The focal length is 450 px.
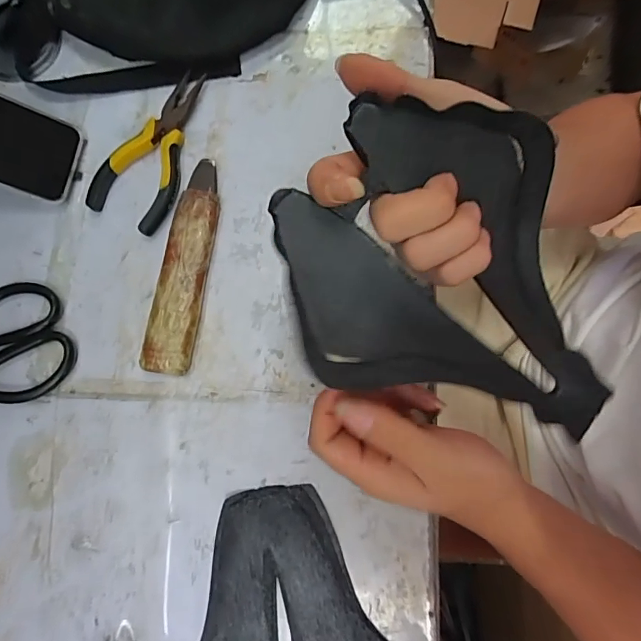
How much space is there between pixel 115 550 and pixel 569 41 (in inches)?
50.35

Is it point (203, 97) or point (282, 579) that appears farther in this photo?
point (203, 97)

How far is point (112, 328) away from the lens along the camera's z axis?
38.8cm

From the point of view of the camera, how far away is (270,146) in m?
0.42

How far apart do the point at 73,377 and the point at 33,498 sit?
10.1 cm

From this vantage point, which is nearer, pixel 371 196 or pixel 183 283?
pixel 371 196

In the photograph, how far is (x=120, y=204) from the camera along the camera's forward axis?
410 millimetres

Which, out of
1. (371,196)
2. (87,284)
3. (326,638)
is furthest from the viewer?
(87,284)

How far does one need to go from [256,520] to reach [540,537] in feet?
0.66

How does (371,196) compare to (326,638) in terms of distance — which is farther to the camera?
(326,638)

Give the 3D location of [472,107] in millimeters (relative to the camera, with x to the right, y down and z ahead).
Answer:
(77, -108, 230)

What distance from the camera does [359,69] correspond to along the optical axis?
236 mm

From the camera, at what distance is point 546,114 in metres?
1.15

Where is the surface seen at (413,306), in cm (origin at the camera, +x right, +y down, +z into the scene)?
(5.3, -0.8, 25.6)

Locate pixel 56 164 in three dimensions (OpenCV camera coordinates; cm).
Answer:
(-23.2, -13.7, 39.7)

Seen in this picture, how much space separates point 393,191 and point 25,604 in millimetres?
410

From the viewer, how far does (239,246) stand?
40.0 cm

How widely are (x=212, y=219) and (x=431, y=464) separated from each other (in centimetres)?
26.6

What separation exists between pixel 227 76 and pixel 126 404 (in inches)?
12.39

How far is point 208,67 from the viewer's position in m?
0.42

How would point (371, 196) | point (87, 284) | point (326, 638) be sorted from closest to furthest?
point (371, 196) → point (326, 638) → point (87, 284)

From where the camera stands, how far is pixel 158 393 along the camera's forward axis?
0.38 meters

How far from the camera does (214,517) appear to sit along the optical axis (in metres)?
0.36
